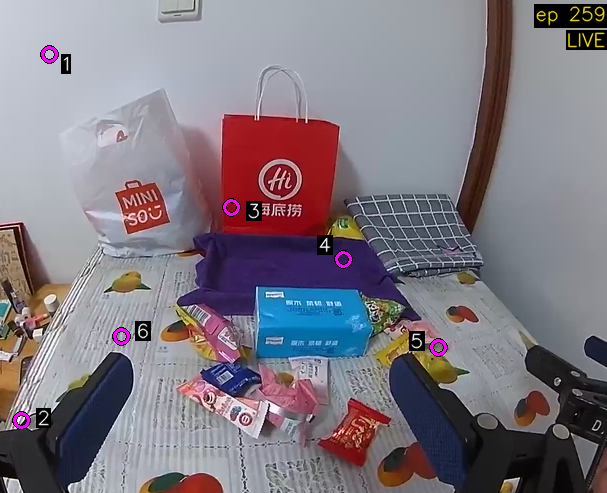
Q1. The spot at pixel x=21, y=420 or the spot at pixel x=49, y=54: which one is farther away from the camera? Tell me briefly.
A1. Looks like the spot at pixel x=49, y=54.

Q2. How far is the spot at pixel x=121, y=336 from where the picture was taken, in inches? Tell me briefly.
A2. Depth: 14.6 inches.

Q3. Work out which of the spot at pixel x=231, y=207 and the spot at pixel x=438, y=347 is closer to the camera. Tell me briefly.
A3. Looks like the spot at pixel x=438, y=347.

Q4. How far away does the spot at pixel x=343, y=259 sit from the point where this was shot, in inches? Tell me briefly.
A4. 25.2 inches.

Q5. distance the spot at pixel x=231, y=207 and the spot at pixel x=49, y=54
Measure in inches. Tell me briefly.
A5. About 22.4 inches, straight-line.

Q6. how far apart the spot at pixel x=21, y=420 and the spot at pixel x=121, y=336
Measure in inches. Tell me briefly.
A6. I'd say 7.8 inches.

